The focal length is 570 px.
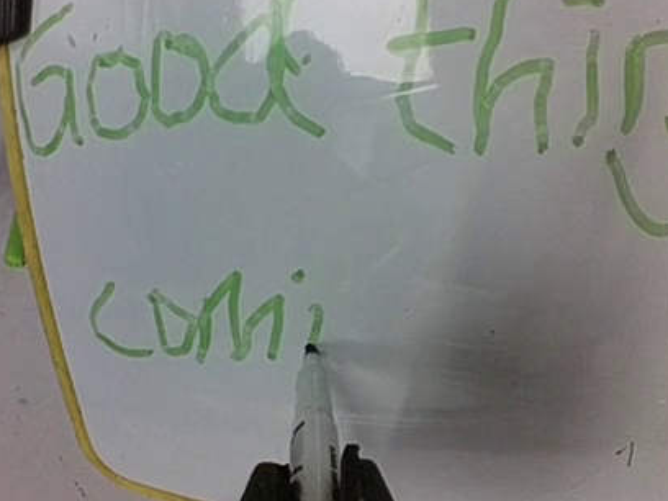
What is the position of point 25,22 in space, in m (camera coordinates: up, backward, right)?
(0.061, -0.129, -0.084)

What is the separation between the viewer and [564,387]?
0.446 ft

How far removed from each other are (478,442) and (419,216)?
6.8 cm

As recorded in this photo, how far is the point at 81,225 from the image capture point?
152mm

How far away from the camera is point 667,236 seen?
11.5cm

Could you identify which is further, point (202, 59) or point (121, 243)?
point (121, 243)

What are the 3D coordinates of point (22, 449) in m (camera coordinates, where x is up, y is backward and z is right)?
(-0.099, -0.233, -0.148)

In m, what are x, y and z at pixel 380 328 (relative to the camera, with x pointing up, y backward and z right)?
(-0.020, -0.141, 0.012)

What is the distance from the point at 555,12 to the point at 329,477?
100 mm

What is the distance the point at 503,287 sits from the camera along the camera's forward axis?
12.9cm

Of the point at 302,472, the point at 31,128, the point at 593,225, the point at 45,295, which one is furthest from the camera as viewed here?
the point at 45,295

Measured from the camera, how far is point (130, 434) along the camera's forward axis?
18.2 cm

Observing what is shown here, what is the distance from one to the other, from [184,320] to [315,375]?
4.3cm

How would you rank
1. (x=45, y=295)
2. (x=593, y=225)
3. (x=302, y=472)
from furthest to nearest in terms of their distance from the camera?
(x=45, y=295), (x=593, y=225), (x=302, y=472)

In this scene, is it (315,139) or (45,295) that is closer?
(315,139)

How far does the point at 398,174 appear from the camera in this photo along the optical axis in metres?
0.125

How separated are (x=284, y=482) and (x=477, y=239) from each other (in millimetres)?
68

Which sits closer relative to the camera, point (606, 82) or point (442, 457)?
point (606, 82)

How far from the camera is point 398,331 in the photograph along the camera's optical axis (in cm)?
14.0

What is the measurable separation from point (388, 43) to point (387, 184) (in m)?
0.032

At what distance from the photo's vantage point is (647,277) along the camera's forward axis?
12.0 centimetres

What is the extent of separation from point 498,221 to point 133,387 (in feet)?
0.404

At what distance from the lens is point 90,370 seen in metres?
0.174
